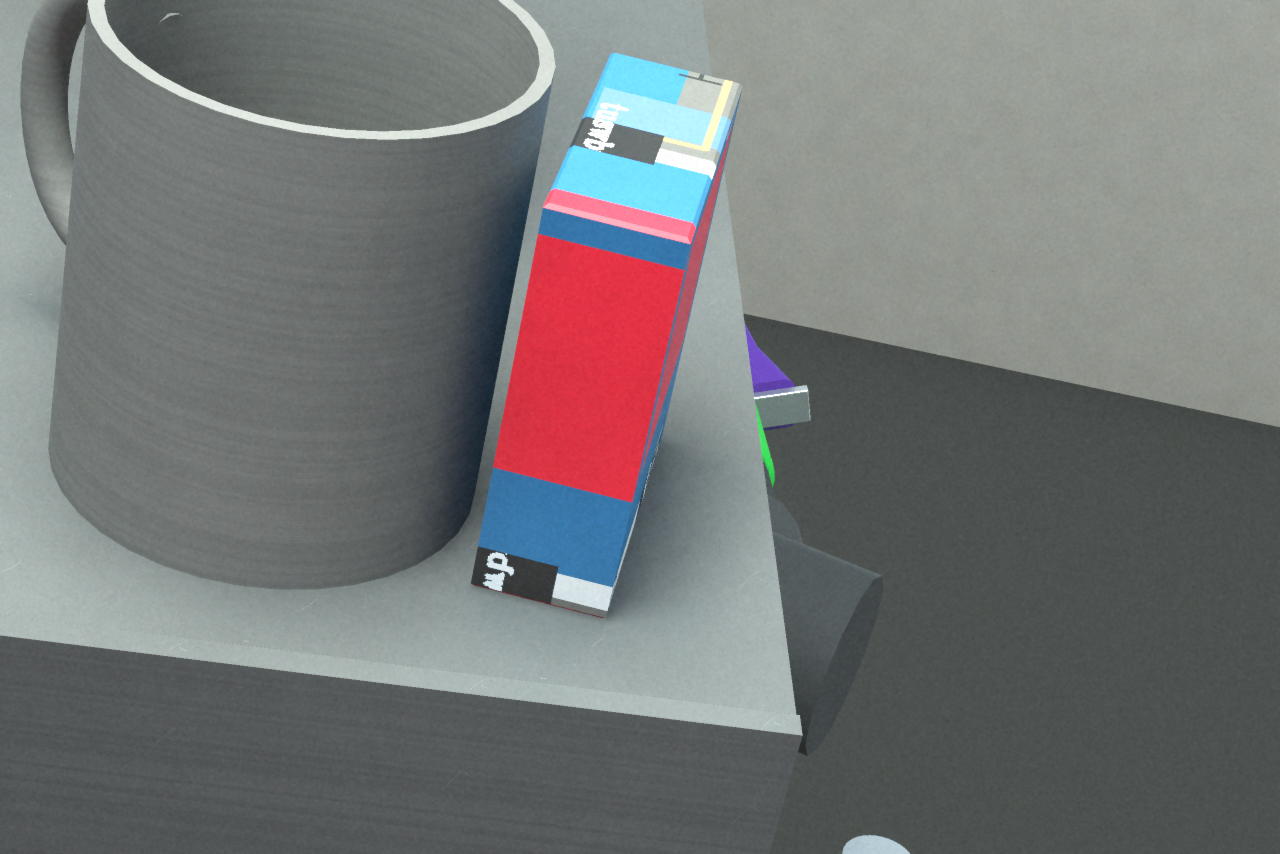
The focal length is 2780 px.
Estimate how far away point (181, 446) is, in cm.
52.3
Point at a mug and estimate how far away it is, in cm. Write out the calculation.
Pixel: (282, 270)
Edges: (62, 295), (511, 295)
Span in pixels = 511 - 62 = 449 px
True span ≈ 8.6 cm
Depth = focal length · true span / span in pixels = 2780 · 8.6 / 449 = 53.2 cm
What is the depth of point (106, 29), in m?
0.504
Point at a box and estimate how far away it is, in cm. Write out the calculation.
Pixel: (603, 332)
Edges: (538, 601), (661, 64)
Span in pixels = √((661 - 538)² + (601 - 64)²) = 551 px
True span ≈ 11.1 cm
Depth = focal length · true span / span in pixels = 2780 · 11.1 / 551 = 56.0 cm
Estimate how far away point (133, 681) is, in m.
0.518
